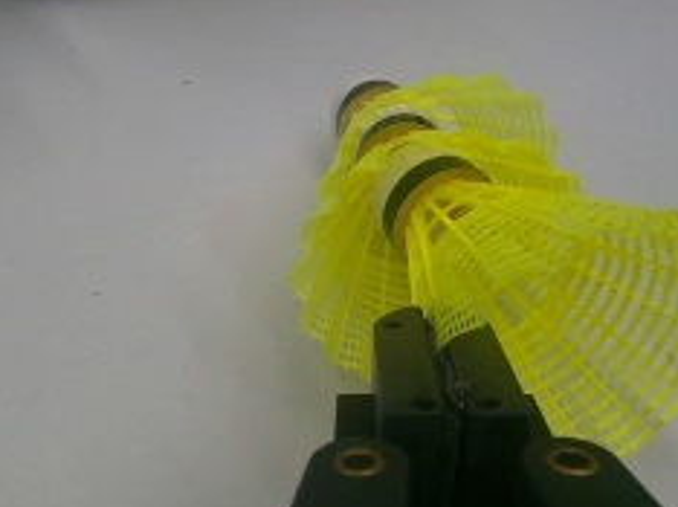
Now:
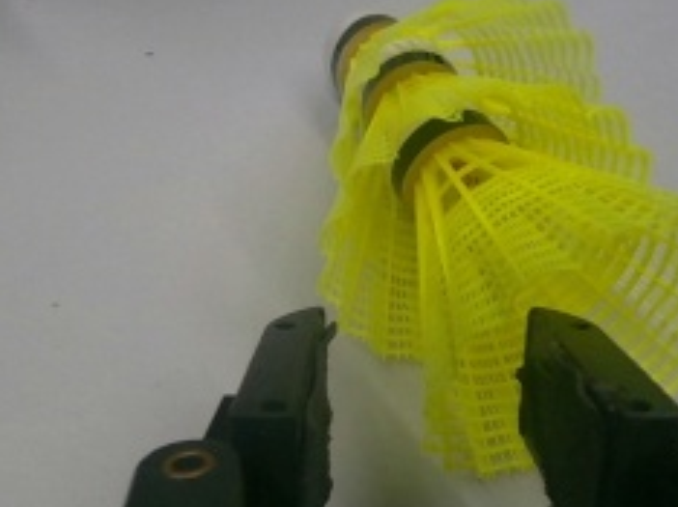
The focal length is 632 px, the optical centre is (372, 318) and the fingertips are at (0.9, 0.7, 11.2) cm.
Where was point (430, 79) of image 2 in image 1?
[422, 134]
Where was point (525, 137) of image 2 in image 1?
[503, 180]
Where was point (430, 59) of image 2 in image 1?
[424, 123]
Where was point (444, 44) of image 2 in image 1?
[438, 116]
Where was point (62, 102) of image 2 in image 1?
[107, 119]
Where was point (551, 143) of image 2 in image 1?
[526, 184]
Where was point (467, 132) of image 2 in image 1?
[453, 175]
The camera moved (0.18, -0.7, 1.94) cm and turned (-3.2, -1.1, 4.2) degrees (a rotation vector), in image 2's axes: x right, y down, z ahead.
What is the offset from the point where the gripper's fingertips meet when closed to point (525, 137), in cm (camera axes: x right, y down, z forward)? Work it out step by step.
Match in image 1: (503, 180)
Lens distortion: small, but the point shifts too little to triangulate reliably
Estimated depth: about 11.0 cm
Right of the camera = (x - centre x) * depth / focal length = (525 - 372) * 11.0 / 632 = 2.7 cm
Down from the camera = (y - centre y) * depth / focal length = (137 - 318) * 11.0 / 632 = -3.2 cm
From the fingertips = (right, down, depth) - fingertips = (2.7, -3.2, 11.0) - (0.9, 0.7, 11.2) = (1.8, -3.9, -0.2) cm
Between the fingers? no
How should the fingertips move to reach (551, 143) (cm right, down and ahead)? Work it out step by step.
Match in image 1: (526, 184)
Lens distortion: small, but the point shifts too little to triangulate reliably
Estimated depth: about 10.9 cm
Right of the camera = (x - centre x) * depth / focal length = (551 - 372) * 10.9 / 632 = 3.1 cm
Down from the camera = (y - centre y) * depth / focal length = (143 - 318) * 10.9 / 632 = -3.0 cm
From the fingertips = (right, down, depth) - fingertips = (3.1, -3.0, 10.9) - (0.9, 0.7, 11.2) = (2.2, -3.7, -0.3) cm
Between the fingers? no
